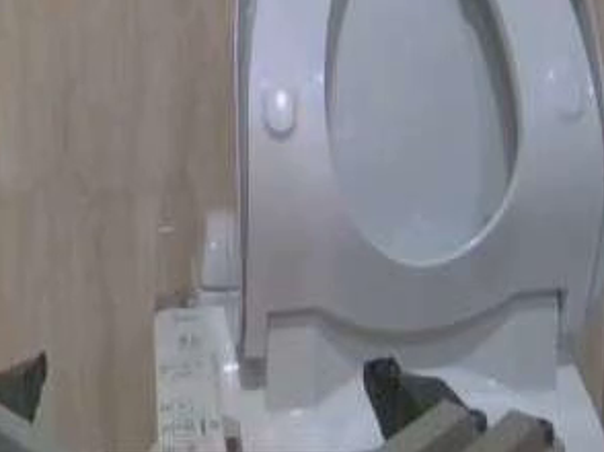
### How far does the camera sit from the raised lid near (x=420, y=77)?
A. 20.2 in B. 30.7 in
B

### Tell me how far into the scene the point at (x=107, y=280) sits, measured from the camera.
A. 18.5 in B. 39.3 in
B

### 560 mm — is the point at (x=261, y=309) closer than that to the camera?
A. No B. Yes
A

